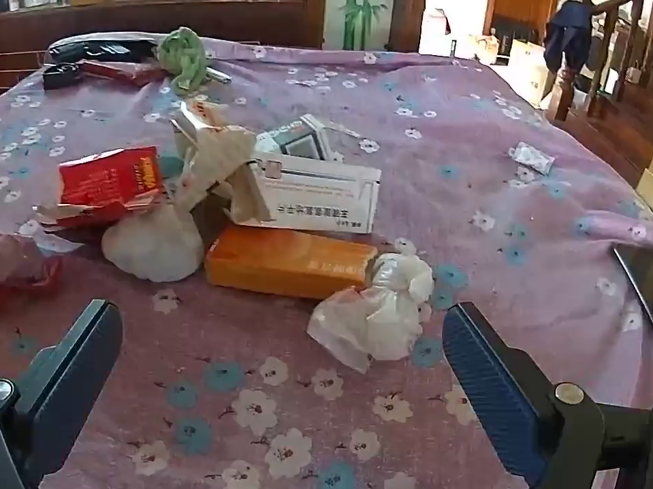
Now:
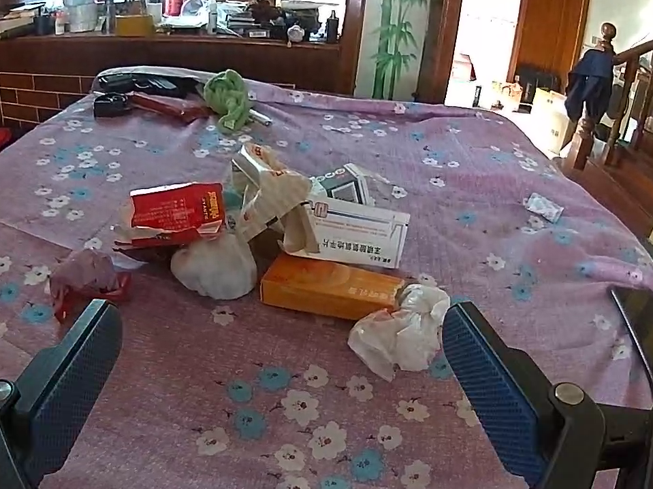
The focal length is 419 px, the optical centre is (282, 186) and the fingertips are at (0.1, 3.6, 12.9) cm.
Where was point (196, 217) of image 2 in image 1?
[130, 188]
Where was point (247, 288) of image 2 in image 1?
[192, 266]
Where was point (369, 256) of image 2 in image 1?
[335, 220]
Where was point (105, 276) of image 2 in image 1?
[30, 264]
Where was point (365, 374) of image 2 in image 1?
[334, 366]
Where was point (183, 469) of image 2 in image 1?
out of view
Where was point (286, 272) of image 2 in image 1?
[236, 246]
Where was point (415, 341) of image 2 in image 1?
[391, 326]
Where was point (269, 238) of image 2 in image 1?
[215, 206]
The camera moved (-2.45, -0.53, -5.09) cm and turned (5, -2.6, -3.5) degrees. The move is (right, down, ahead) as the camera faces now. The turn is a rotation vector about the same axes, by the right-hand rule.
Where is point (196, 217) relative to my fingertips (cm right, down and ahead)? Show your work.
Same point in image 1: (130, 188)
Lens distortion: too large to triangulate
Depth ≈ 33.0 cm
Right of the camera = (x − centre x) × depth ÷ focal length = (196 − 282) × 33.0 ÷ 419 = -6.8 cm
Down from the camera = (y − centre y) × depth ÷ focal length = (217 − 186) × 33.0 ÷ 419 = 2.4 cm
From the fingertips = (right, down, depth) − fingertips = (-6.8, 2.4, 33.0) − (0.1, 3.6, 12.9) = (-6.9, -1.2, 20.1) cm
Between the fingers? no
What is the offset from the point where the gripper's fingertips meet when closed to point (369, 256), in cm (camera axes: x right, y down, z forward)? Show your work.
Same point in image 1: (335, 220)
Lens distortion: too large to triangulate
Depth ≈ 35.1 cm
Right of the camera ≈ 7.5 cm
Down from the camera ≈ 6.0 cm
From the fingertips = (right, down, depth) − fingertips = (7.5, 6.0, 35.1) − (0.1, 3.6, 12.9) = (7.4, 2.4, 22.2) cm
Between the fingers? no
